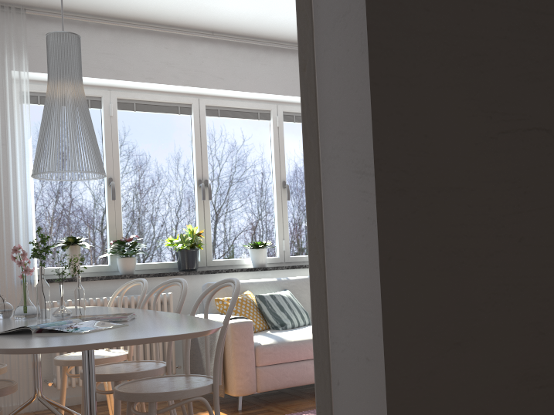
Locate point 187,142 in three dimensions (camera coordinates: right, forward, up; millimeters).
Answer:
(-762, 5946, 554)

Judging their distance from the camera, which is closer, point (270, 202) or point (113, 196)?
point (113, 196)

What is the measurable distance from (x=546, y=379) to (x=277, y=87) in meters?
5.49

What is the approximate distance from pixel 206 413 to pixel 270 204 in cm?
229

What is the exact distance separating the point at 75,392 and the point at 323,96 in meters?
4.80

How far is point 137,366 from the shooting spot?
3262 millimetres

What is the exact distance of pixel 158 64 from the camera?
562 cm

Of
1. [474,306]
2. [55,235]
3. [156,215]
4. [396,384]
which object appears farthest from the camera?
[156,215]

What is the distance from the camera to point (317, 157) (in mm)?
781

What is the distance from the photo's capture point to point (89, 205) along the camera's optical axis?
551cm

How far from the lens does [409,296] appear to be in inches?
27.3

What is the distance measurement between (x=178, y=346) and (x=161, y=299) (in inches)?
18.5

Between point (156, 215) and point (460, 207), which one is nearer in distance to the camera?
point (460, 207)

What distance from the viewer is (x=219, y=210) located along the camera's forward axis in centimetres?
603

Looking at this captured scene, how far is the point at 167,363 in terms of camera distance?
126 inches

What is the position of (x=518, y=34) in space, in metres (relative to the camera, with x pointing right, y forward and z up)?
(0.28, 0.80, 0.20)

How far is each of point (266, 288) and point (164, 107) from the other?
5.78 feet

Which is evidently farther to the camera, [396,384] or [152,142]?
[152,142]

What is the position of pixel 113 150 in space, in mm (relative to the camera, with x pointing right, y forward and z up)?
(-1301, 5603, 457)

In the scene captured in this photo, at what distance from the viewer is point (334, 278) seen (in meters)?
0.75

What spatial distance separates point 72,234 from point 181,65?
1.62 m

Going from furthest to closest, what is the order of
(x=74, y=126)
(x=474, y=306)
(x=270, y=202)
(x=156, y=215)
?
(x=270, y=202), (x=156, y=215), (x=74, y=126), (x=474, y=306)

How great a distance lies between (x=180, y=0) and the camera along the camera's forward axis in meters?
5.11
